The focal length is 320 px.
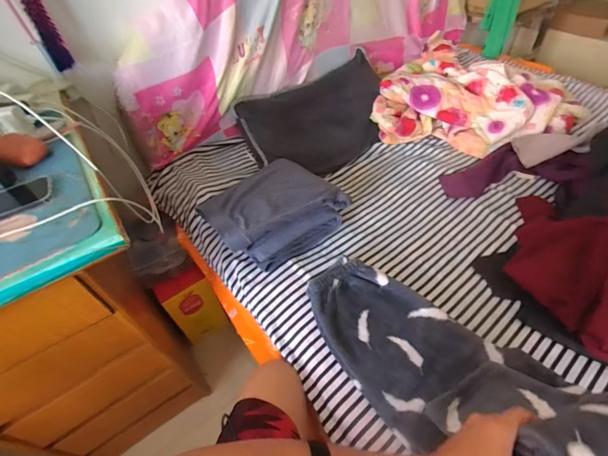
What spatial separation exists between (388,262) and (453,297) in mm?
165

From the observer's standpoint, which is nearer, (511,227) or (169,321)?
(511,227)

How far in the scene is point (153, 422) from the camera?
0.929m

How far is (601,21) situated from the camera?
1.770 metres

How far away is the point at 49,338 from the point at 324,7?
117.1 centimetres

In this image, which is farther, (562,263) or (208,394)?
(208,394)

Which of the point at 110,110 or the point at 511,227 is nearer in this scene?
the point at 511,227

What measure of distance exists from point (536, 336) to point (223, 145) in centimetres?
101.8

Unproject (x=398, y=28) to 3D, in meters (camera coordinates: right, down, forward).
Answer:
(0.378, -0.796, 1.291)

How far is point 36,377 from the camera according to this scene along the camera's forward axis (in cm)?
59.5

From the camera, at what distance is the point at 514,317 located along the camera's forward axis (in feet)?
2.268

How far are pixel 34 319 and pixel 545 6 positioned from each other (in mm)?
2161

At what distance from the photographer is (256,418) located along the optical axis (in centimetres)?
54.2

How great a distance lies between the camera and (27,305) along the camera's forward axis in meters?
0.465

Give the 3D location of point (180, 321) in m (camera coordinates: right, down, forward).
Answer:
(-0.382, 0.289, 1.007)

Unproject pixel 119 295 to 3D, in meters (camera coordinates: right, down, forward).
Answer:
(-0.456, 0.166, 0.803)

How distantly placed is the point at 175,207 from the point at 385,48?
1.045m

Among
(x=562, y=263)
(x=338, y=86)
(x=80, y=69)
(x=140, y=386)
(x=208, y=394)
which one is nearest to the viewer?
(x=562, y=263)

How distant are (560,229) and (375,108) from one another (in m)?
0.641

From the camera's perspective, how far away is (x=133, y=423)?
0.869 m

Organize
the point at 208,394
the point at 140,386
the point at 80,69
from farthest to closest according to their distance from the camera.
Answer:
the point at 208,394, the point at 80,69, the point at 140,386

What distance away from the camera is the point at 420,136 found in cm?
113.3

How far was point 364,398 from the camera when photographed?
1.931ft
